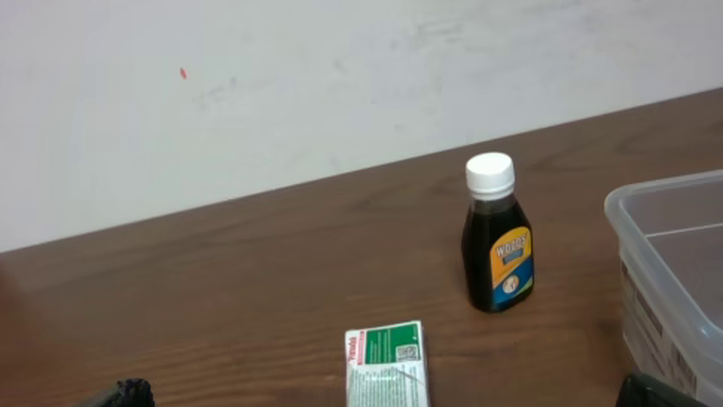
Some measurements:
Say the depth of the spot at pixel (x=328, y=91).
Its depth is about 0.580 m.
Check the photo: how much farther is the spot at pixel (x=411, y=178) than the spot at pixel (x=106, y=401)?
Around 0.488 m deeper.
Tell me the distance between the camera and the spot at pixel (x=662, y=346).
Maybe 0.219 m.
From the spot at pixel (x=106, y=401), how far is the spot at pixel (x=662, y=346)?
The distance is about 0.234 m.
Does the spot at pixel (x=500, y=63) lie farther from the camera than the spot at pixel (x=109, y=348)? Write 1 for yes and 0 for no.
1
